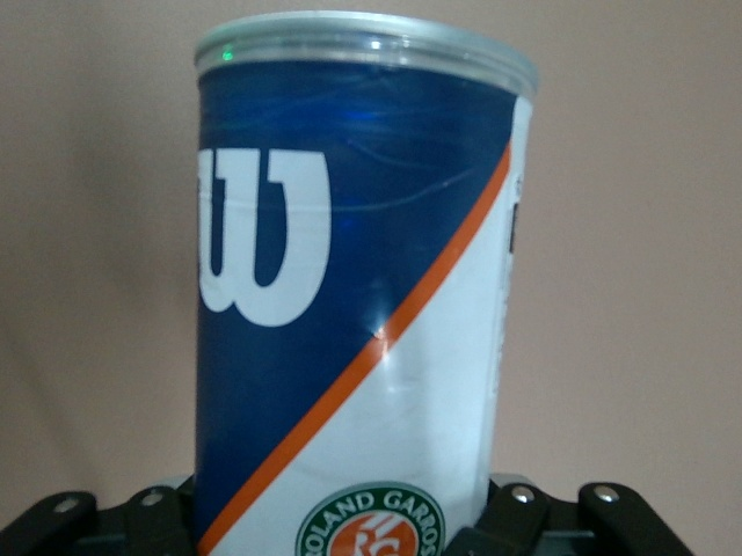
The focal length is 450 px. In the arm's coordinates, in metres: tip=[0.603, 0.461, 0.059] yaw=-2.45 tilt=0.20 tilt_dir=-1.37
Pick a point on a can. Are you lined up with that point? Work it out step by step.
Can: pixel (362, 141)
Going straight down, the gripper lands at: (344, 442)
Offset right in the picture: about 0.001 m
Offset up in the picture: about 0.077 m
Picture right, in the arm's axes = (cos(yaw), sin(yaw)) = (cos(-2.45), sin(-2.45)) = (-0.770, -0.638)
Picture up, in the arm's axes = (-sin(yaw), cos(yaw)) = (0.638, -0.770)
Move = offset right * picture right + offset up * picture up = 0.001 * (-0.770, -0.638) + 0.077 * (0.638, -0.770) = (0.048, -0.060) m
Goal = tip + move = (0.603, 0.461) + (0.048, -0.060) = (0.651, 0.401) m
Length of the move = sqrt(0.048^2 + (-0.060)^2) = 0.077 m
Lined up (within 0.02 m)? 0.077 >= 0.02, so no
